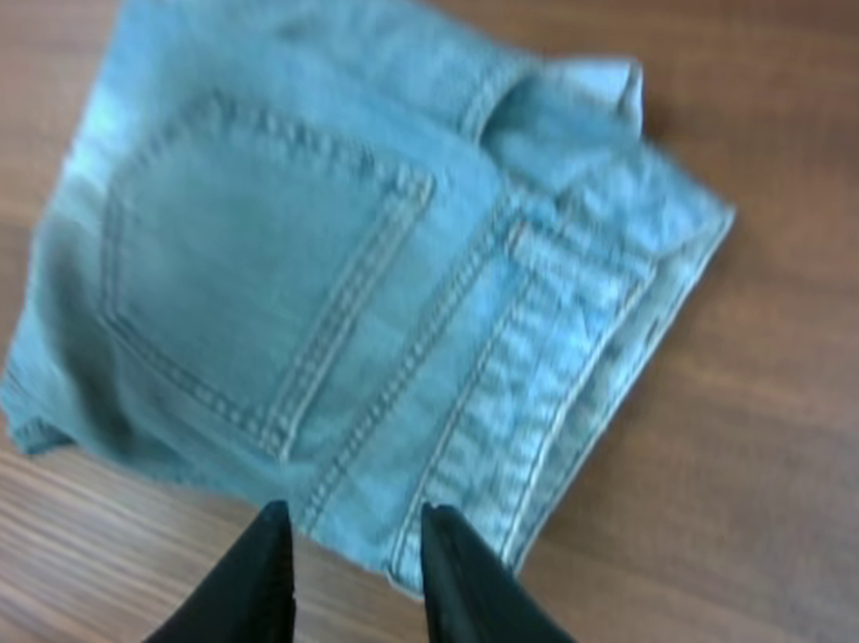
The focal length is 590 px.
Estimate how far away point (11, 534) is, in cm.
34.5
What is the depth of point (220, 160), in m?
0.254
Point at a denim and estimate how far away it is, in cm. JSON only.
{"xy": [378, 242], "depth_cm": 24.2}
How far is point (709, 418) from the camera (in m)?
0.244
